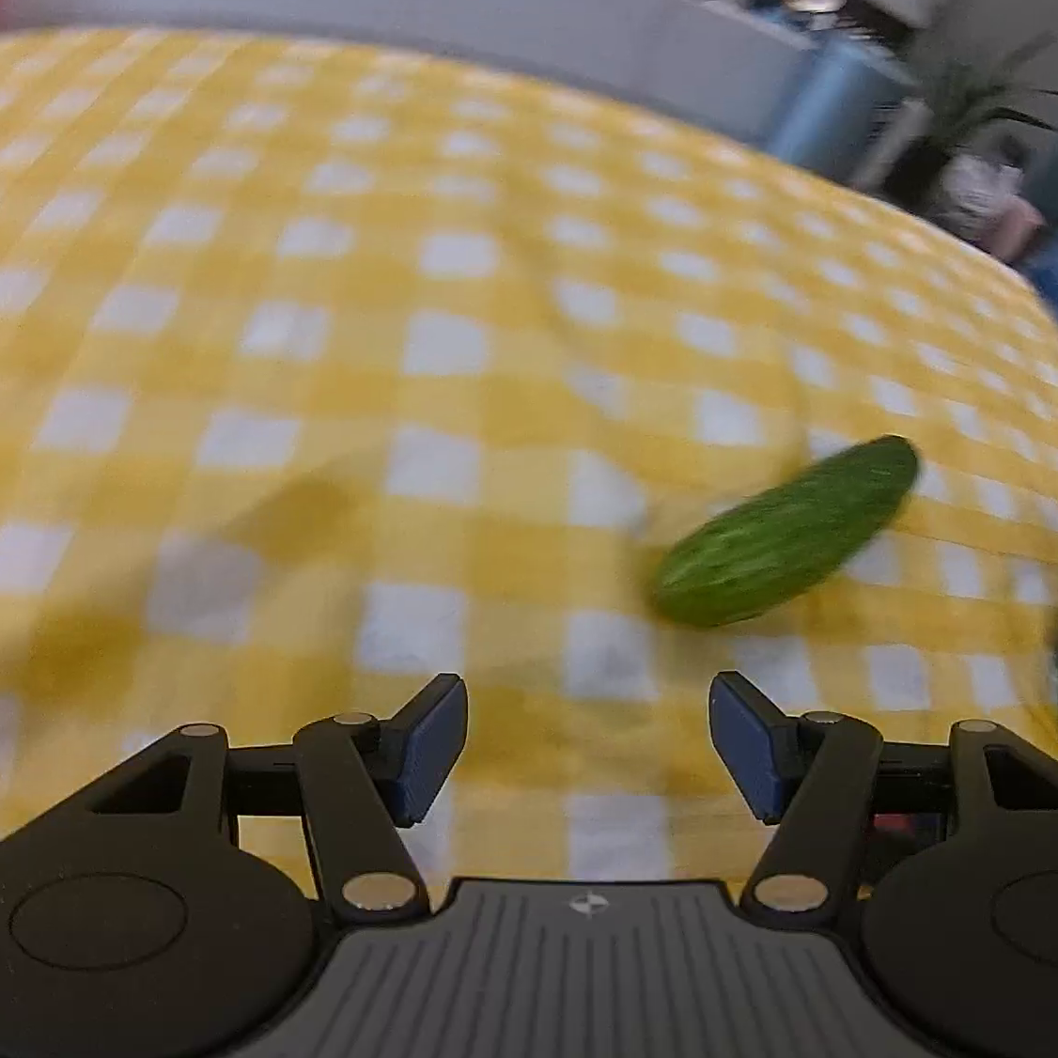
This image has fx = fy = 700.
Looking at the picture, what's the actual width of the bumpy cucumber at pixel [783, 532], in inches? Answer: 1.5
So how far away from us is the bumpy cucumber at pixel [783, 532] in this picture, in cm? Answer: 22.6
